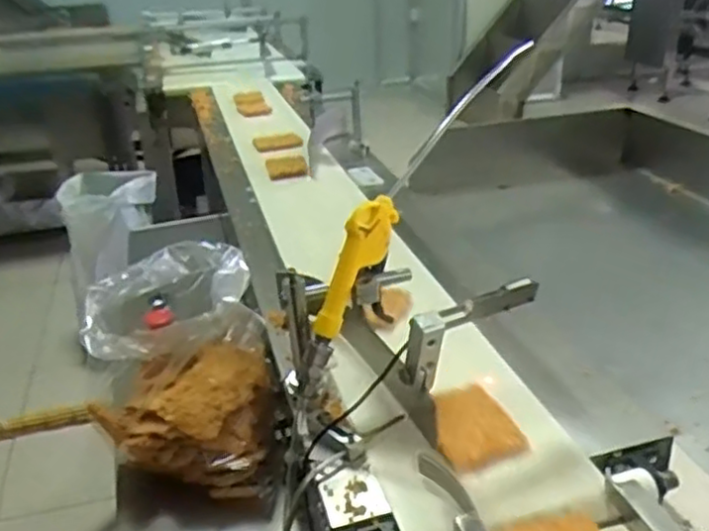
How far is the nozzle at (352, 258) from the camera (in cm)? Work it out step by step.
Edge pixels: (380, 195), (333, 338)
Real size ≈ 13.5 cm
Size in the image = √((380 − 333)² + (338 − 195)²) = 151 px
Focal length ≈ 710 px
Distance from the camera = focal length × real size / size in the image = 710 × 13.5 / 151 = 63.5 cm
